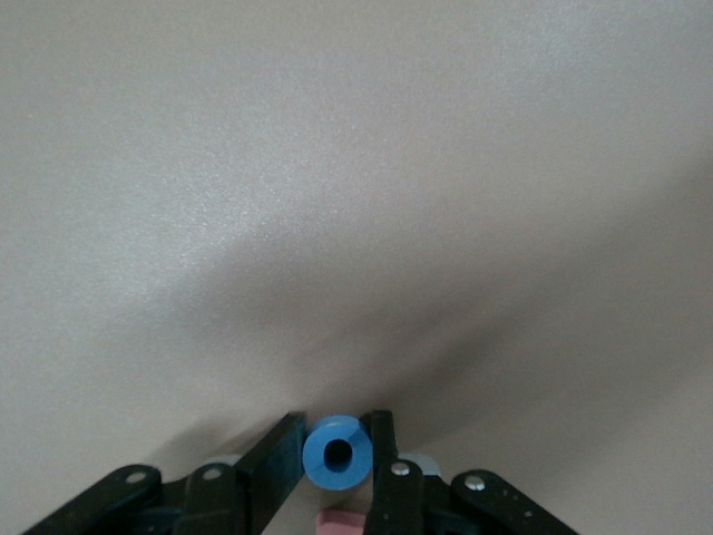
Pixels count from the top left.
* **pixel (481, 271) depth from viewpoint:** 6.3 in
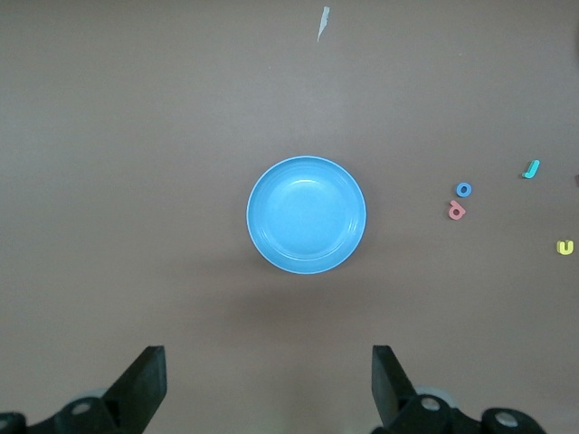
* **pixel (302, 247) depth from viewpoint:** 23.8 in
